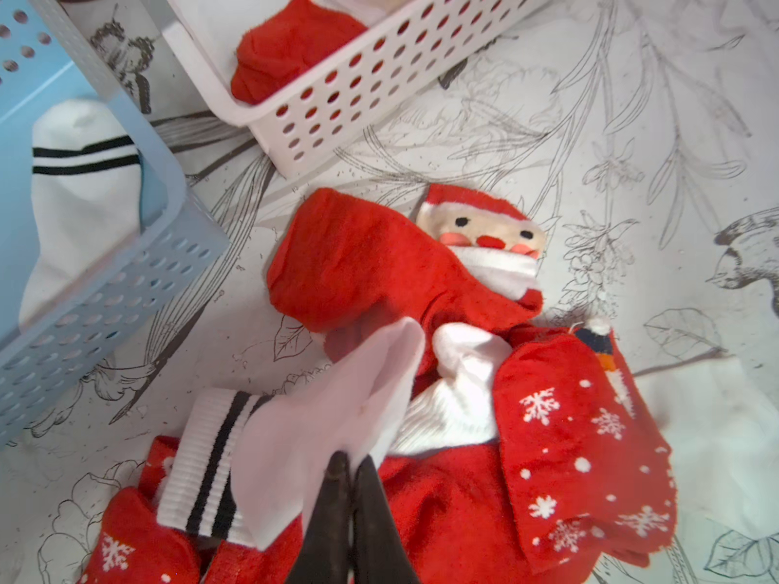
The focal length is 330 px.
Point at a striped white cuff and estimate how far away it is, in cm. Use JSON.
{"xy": [198, 505], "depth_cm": 17.3}
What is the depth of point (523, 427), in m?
0.170
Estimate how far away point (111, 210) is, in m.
0.233
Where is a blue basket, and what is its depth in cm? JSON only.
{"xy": [0, 57], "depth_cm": 22.5}
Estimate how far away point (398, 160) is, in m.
0.234
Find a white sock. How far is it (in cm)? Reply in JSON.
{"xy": [88, 169], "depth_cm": 23.1}
